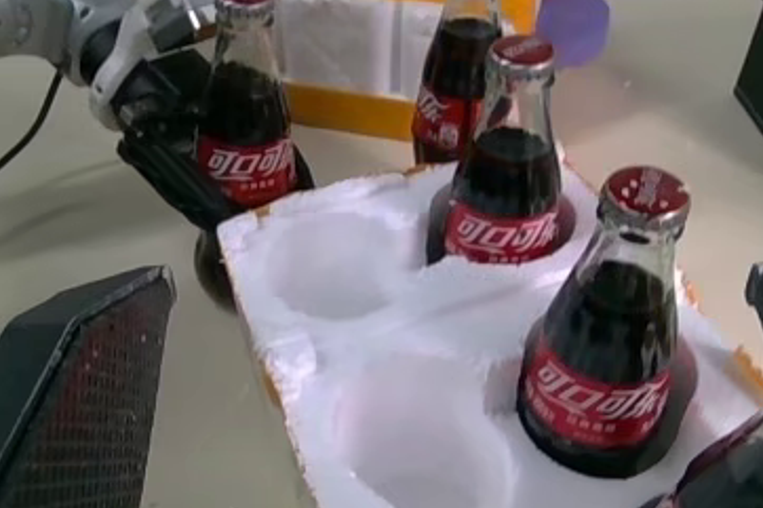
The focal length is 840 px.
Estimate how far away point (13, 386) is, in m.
0.07
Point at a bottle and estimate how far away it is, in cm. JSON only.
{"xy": [599, 350], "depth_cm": 28.2}
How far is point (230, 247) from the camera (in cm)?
37.8
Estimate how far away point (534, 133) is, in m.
0.35
